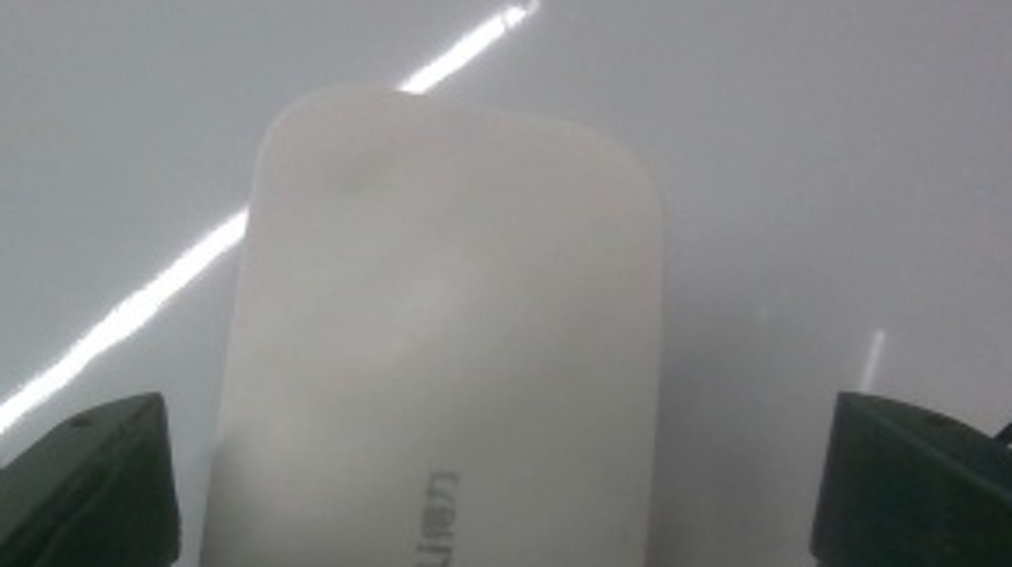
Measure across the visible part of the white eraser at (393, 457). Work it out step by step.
Real span ≈ 5.9 cm
Opposite edges: (217, 437), (648, 487)
Span in the image = sqrt((648 - 217)^2 + (487 - 437)^2) = 434 px
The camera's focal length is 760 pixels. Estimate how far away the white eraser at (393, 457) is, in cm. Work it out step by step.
Distance = focal length * real span / span in the image = 760 * 5.9 / 434 = 10.3 cm
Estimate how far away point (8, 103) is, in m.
0.124
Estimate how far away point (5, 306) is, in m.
0.123
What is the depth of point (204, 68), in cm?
12.8
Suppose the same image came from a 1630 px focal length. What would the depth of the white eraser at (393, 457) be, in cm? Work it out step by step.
Distance = focal length * real span / span in the image = 1630 * 5.9 / 434 = 22.2 cm
